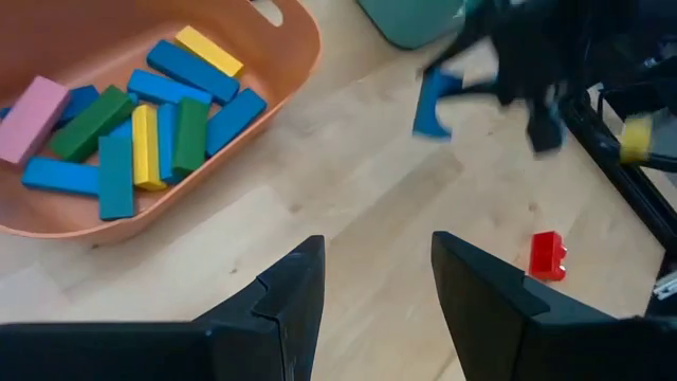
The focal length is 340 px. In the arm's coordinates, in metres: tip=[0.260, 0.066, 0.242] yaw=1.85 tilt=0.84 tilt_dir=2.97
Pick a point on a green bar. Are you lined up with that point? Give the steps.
Green bar: pixel (74, 142)
Where the gripper would land if lowered vertically: (237, 306)
Error right in the picture: about -0.151 m
Error up in the picture: about 0.123 m
Picture right, in the arm's axes = (cos(yaw), sin(yaw)) = (cos(1.85), sin(1.85)) = (-0.276, 0.961)
Picture up, in the arm's axes = (-sin(yaw), cos(yaw)) = (-0.961, -0.276)
Move = error right * picture right + error up * picture up = -0.151 * (-0.276, 0.961) + 0.123 * (-0.961, -0.276) = (-0.077, -0.179) m
Goal = tip + move = (0.260, 0.066) + (-0.077, -0.179) = (0.183, -0.113) m
Length of the move = sqrt((-0.077)^2 + (-0.179)^2) = 0.195 m
Lined up (within 0.02 m)? 0.195 >= 0.02, so no
